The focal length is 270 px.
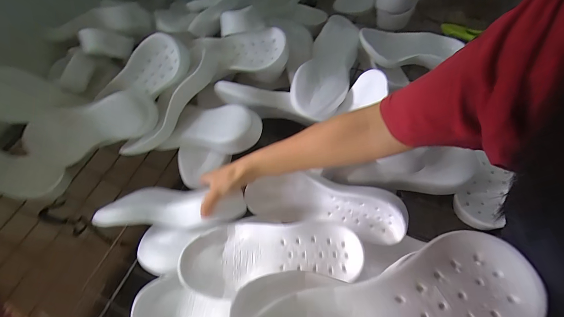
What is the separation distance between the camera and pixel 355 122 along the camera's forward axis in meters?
0.36

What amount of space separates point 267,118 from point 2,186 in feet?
1.91

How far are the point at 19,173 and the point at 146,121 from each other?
295mm

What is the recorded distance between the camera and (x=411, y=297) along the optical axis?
10.45 inches

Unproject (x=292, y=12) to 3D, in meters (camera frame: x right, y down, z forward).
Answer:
(0.031, -0.441, 0.817)

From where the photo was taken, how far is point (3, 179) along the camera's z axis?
22.63 inches

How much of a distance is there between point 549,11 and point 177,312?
0.59 metres

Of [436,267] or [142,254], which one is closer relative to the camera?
[436,267]

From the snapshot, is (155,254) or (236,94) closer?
(155,254)

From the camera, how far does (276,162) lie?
0.42 meters

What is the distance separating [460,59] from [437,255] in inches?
7.53

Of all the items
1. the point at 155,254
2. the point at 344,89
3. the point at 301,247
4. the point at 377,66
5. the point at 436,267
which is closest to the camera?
the point at 436,267

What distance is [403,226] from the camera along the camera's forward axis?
16.98 inches

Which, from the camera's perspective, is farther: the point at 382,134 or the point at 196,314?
the point at 196,314

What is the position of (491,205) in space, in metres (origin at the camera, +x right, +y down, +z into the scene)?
(0.384, 0.086, 0.497)

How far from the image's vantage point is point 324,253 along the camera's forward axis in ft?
1.45

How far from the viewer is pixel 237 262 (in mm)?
450

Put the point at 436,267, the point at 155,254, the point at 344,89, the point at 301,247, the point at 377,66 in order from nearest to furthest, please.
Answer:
1. the point at 436,267
2. the point at 301,247
3. the point at 155,254
4. the point at 344,89
5. the point at 377,66

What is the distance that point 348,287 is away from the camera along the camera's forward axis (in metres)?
0.28

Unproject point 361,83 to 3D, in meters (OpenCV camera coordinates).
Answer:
(0.158, -0.149, 0.540)

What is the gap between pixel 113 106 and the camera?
55.4cm

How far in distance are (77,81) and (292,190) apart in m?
0.55

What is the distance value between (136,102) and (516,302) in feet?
2.19
